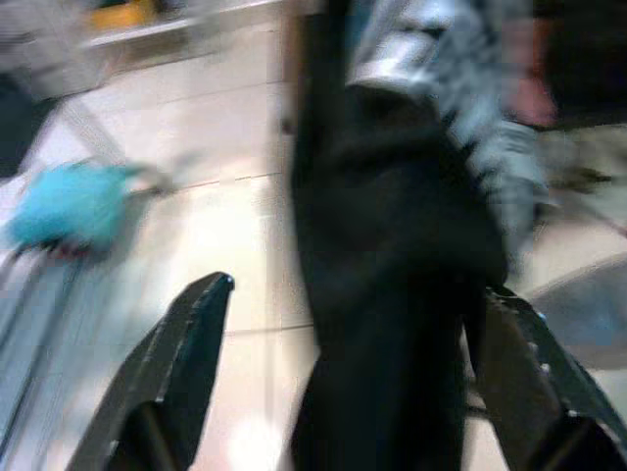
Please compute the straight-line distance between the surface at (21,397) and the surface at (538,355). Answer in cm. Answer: 122.2 cm
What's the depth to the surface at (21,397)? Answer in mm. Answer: 951 mm
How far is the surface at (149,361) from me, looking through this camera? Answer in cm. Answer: 7.1 cm
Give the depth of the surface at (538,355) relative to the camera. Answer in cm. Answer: 7.2 cm
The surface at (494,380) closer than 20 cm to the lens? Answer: yes
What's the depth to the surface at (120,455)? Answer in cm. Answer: 6.1 cm
